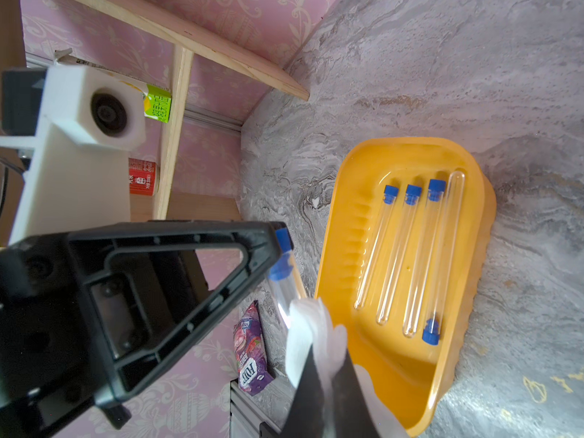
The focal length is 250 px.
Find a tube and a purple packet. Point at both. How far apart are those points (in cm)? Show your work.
Tube: pixel (412, 193), depth ≈ 26.9 cm
Purple packet: pixel (254, 377), depth ≈ 52.5 cm
Difference across the image ≈ 42.5 cm
Depth difference = 52.5 − 26.9 = 25.6 cm
Distance = √(difference across the image² + depth difference²) = √(42.5² + 25.6²) = 49.6 cm
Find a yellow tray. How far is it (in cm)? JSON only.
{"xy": [410, 368], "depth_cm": 26.8}
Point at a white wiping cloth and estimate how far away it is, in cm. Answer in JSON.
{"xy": [313, 332], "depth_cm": 8.5}
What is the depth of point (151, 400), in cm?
59.0
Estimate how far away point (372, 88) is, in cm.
35.0
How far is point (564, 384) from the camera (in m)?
0.179
